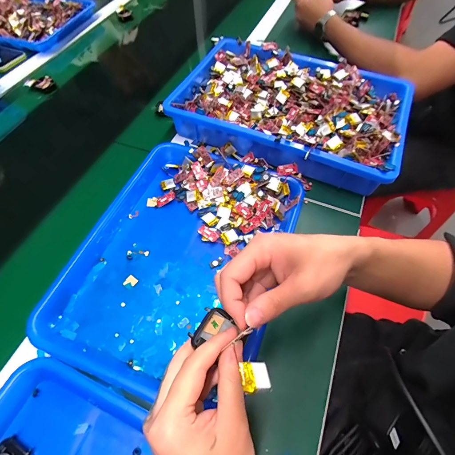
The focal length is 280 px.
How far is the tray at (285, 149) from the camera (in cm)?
49.9
